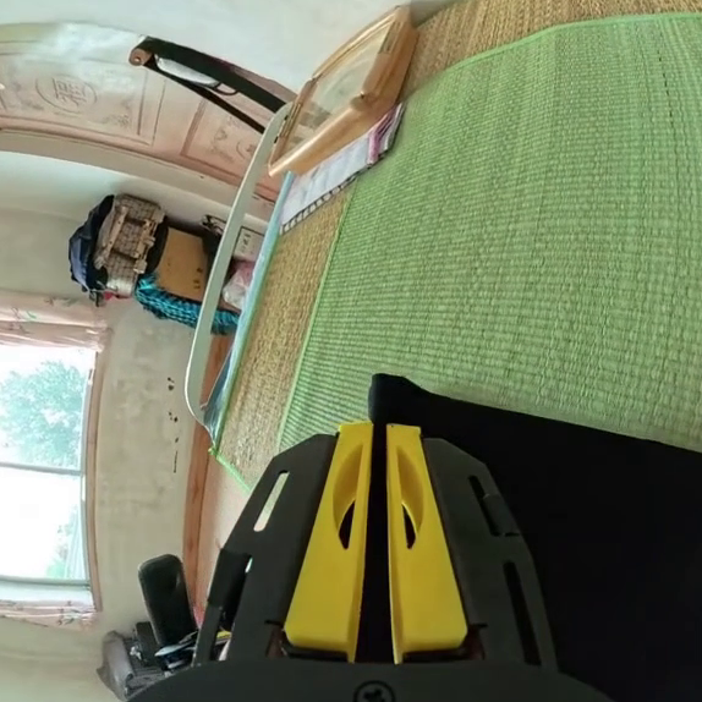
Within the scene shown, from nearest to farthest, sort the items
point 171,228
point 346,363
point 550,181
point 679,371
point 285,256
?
point 679,371
point 550,181
point 346,363
point 285,256
point 171,228

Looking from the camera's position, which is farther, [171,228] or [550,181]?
[171,228]

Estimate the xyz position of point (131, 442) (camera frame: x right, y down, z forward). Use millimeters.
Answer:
(-2746, 971, 3700)

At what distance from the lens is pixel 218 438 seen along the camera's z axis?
1.229 m

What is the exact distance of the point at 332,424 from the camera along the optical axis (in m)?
0.698

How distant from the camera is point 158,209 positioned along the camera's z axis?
284.6cm

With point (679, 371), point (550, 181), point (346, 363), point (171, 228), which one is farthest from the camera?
point (171, 228)

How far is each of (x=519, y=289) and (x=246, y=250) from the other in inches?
115.56

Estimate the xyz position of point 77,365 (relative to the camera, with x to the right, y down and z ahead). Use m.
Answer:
(-3.317, -0.030, 3.501)

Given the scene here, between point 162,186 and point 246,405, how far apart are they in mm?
2451

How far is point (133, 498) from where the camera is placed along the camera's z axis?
366.1cm

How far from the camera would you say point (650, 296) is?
297mm

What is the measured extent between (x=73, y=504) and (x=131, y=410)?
1.591m

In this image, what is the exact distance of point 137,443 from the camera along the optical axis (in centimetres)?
374.1

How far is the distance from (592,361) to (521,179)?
318 millimetres

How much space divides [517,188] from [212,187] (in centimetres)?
289.9

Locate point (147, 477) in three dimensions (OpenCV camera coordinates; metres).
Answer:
(-2.644, 1.458, 3.772)

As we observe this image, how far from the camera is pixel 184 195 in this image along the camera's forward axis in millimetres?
2697

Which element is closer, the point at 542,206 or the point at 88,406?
the point at 542,206

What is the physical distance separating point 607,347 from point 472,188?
1.212 feet

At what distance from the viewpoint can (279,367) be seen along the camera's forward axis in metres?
0.998

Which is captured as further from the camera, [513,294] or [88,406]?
[88,406]

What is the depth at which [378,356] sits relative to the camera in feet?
2.099
